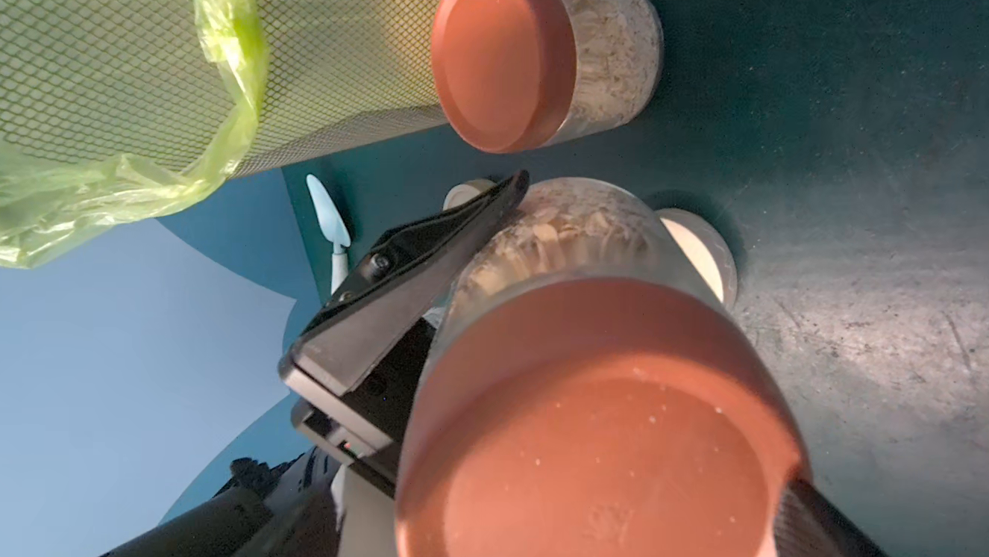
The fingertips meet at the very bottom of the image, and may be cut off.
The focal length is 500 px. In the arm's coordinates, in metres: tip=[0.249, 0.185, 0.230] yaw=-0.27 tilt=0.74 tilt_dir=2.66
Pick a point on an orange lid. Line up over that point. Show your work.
Orange lid: pixel (597, 491)
Going straight down, the gripper lands at: (550, 515)
Error right in the picture ≈ 0.007 m
Error up in the picture ≈ 0.006 m
Picture right, in the arm's axes = (cos(yaw), sin(yaw)) = (cos(-0.27), sin(-0.27)) = (0.964, -0.267)
Picture up, in the arm's axes = (-sin(yaw), cos(yaw)) = (0.267, 0.964)
Move = error right * picture right + error up * picture up = 0.007 * (0.964, -0.267) + 0.006 * (0.267, 0.964) = (0.008, 0.004) m
Goal = tip + move = (0.249, 0.185) + (0.008, 0.004) = (0.257, 0.189) m
Distance to move = sqrt(0.008^2 + 0.004^2) = 0.009 m
Lined up before the move (within 0.02 m)? 0.009 < 0.02, so yes
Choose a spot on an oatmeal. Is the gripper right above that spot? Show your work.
Oatmeal: pixel (559, 234)
Going straight down, the gripper lands at: (550, 515)
Error right in the picture ≈ -0.030 m
Error up in the picture ≈ 0.037 m
Picture right, in the arm's axes = (cos(yaw), sin(yaw)) = (cos(-0.27), sin(-0.27)) = (0.964, -0.267)
Picture up, in the arm's axes = (-sin(yaw), cos(yaw)) = (0.267, 0.964)
Move = error right * picture right + error up * picture up = -0.030 * (0.964, -0.267) + 0.037 * (0.267, 0.964) = (-0.019, 0.044) m
Goal = tip + move = (0.249, 0.185) + (-0.019, 0.044) = (0.230, 0.229) m
Distance to move = sqrt((-0.019)^2 + 0.044^2) = 0.048 m
Lined up (within 0.02 m)? 0.048 >= 0.02, so no
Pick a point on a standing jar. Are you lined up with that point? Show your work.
Standing jar: pixel (605, 51)
Going straight down, the gripper lands at: (550, 515)
Error right in the picture ≈ -0.105 m (measured parallel to the ground, though from here the point appears right of the landing spot)
Error up in the picture ≈ 0.078 m
Picture right, in the arm's axes = (cos(yaw), sin(yaw)) = (cos(-0.27), sin(-0.27)) = (0.964, -0.267)
Picture up, in the arm's axes = (-sin(yaw), cos(yaw)) = (0.267, 0.964)
Move = error right * picture right + error up * picture up = -0.105 * (0.964, -0.267) + 0.078 * (0.267, 0.964) = (-0.080, 0.103) m
Goal = tip + move = (0.249, 0.185) + (-0.080, 0.103) = (0.169, 0.288) m
Distance to move = sqrt((-0.080)^2 + 0.103^2) = 0.130 m
Lined up (within 0.02 m)? 0.130 >= 0.02, so no
